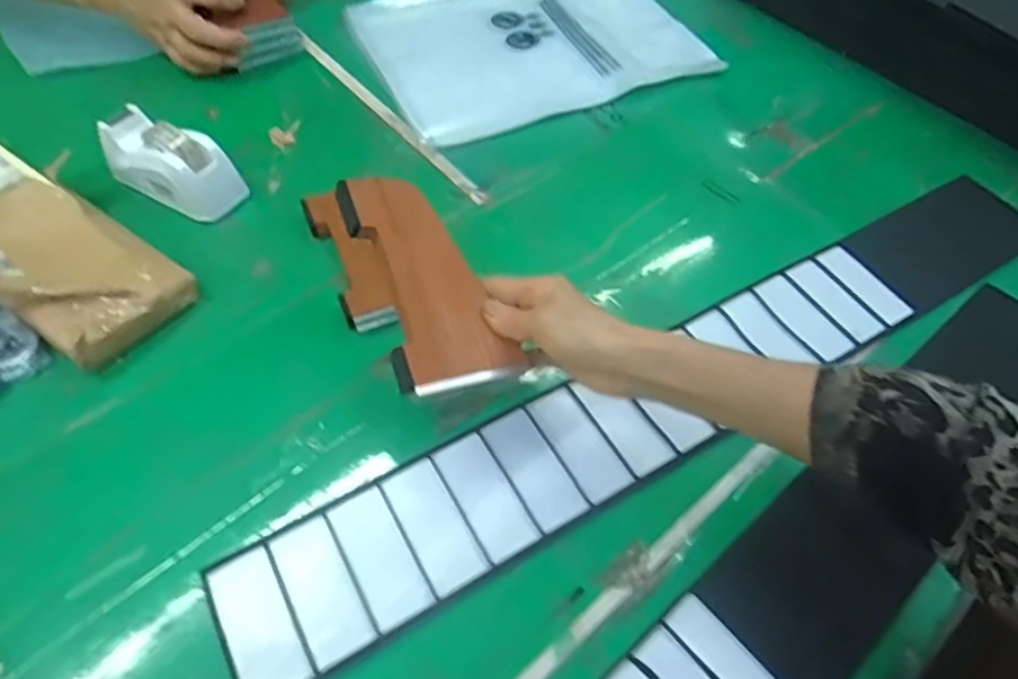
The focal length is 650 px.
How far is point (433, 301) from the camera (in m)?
0.42
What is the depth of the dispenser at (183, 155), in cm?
56.0
